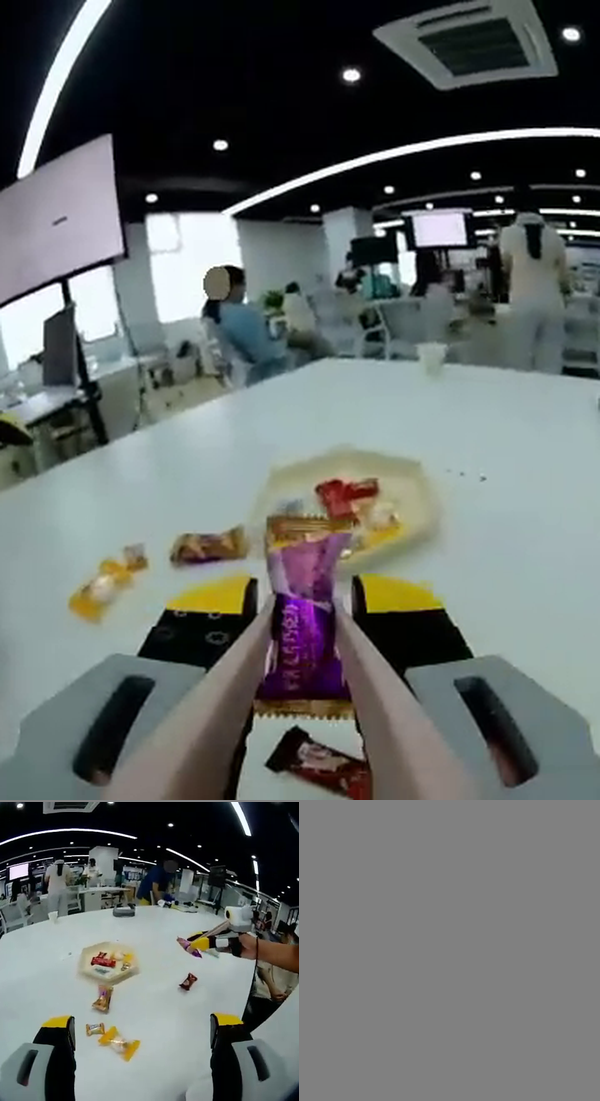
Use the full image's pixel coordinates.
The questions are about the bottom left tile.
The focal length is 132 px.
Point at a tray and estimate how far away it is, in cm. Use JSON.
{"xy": [87, 966], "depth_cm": 41.2}
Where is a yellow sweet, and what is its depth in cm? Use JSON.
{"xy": [119, 1042], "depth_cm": 21.6}
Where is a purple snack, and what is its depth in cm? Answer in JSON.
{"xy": [188, 946], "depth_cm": 31.6}
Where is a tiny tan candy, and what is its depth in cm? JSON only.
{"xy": [95, 1029], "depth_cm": 24.3}
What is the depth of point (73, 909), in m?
2.35
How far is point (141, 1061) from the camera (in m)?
0.20
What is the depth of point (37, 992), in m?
0.29
